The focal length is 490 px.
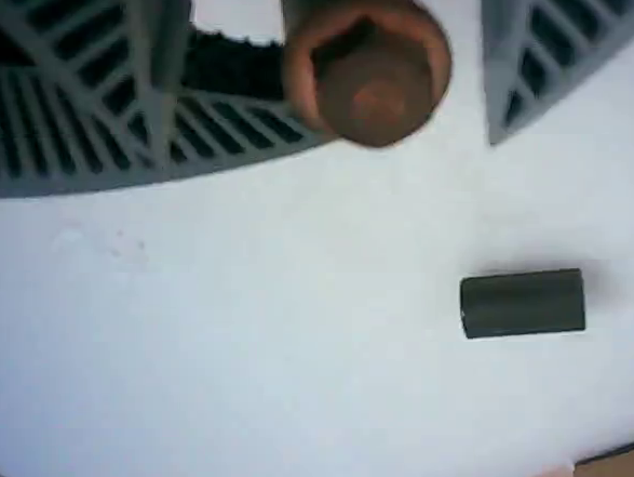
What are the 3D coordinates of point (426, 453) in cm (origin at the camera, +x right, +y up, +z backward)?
(5.2, -10.2, -23.6)

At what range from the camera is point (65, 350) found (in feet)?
0.75

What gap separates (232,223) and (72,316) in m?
0.09

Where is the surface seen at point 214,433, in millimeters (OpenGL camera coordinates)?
(-46, -88, -223)

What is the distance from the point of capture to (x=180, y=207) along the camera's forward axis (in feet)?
0.91

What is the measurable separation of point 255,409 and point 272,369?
21 mm

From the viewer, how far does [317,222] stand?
0.28m

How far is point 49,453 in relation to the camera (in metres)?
0.20

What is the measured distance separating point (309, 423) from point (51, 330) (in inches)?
5.13

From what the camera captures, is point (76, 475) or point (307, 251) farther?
point (307, 251)

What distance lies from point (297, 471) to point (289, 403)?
2.9 cm

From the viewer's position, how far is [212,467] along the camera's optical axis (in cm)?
21.5

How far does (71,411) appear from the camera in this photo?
0.21m

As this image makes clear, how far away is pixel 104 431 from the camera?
0.21m

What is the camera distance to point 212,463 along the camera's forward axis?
21.6 cm

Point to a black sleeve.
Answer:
(523, 304)
